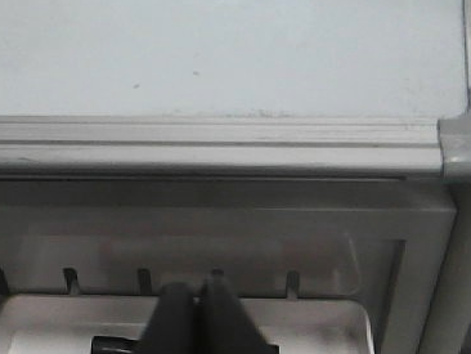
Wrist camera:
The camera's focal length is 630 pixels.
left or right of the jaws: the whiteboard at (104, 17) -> Looks like left.
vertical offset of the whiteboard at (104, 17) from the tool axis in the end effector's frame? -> It's 37 mm up in the gripper's frame.
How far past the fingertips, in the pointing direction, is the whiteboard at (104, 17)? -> Around 143 mm to go.
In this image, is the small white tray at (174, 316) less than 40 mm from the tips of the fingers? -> Yes.
